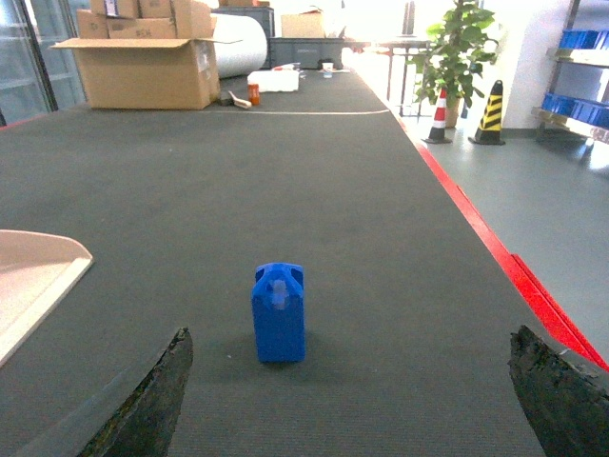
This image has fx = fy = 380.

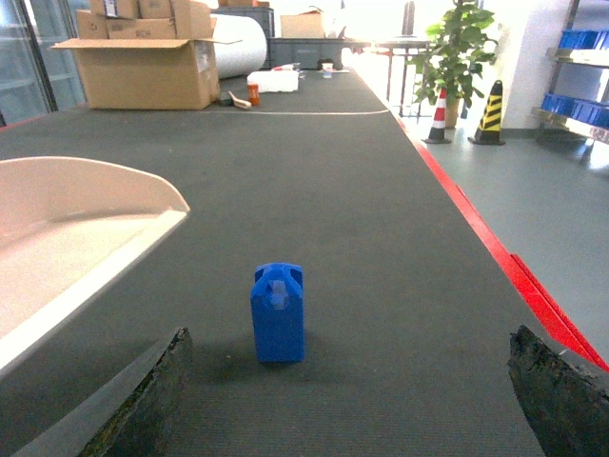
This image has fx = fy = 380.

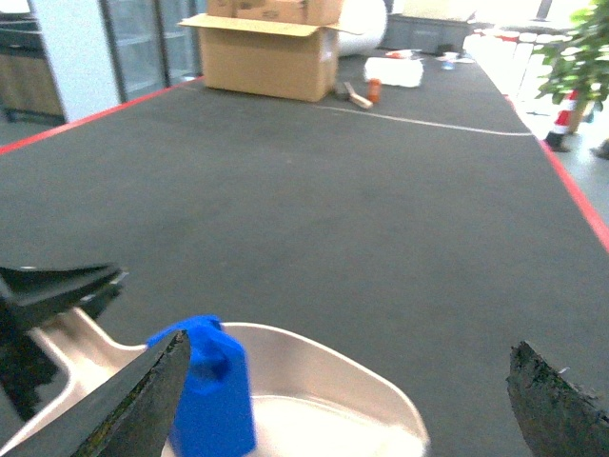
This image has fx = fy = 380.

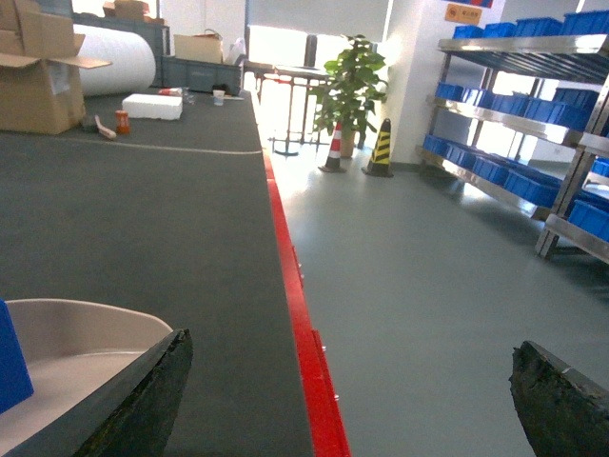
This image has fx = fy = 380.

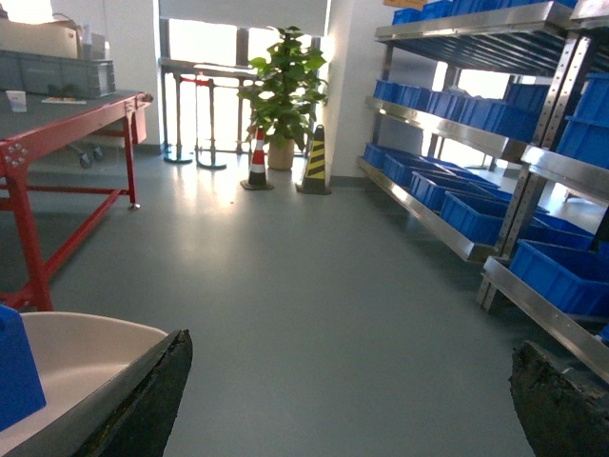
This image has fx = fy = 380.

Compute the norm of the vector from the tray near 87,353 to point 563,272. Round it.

170 centimetres.

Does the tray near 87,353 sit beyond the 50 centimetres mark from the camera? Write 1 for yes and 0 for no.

0

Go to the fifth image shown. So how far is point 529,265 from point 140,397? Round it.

189 centimetres.

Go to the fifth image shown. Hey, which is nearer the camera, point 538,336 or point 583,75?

Point 583,75.

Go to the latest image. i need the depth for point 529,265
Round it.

168 centimetres.

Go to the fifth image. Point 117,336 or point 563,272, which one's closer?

Point 117,336.

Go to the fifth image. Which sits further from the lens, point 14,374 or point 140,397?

Point 14,374.

